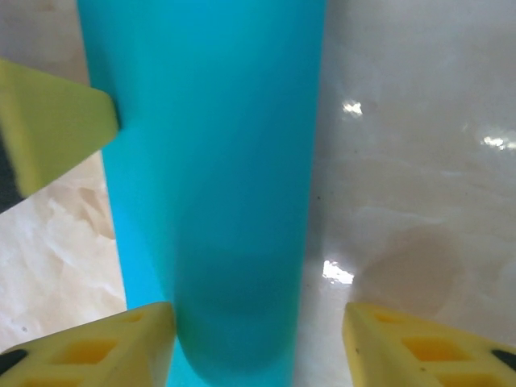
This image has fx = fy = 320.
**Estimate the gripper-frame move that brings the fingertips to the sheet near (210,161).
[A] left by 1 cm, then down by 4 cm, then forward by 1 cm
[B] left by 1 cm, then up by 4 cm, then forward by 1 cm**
B

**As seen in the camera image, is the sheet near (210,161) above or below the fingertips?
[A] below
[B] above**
B

